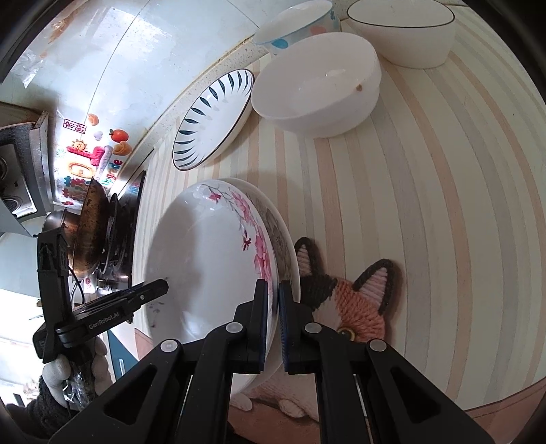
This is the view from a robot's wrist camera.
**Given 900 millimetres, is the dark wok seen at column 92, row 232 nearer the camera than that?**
yes

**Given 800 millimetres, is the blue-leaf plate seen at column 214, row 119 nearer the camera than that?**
yes

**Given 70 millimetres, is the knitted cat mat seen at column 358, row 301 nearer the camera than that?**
no

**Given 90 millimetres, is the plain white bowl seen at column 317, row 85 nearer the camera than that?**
no

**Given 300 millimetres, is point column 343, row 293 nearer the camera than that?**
yes

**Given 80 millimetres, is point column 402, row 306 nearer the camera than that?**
no

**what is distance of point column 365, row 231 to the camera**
149 millimetres

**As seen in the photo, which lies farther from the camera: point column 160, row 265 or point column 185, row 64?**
point column 185, row 64

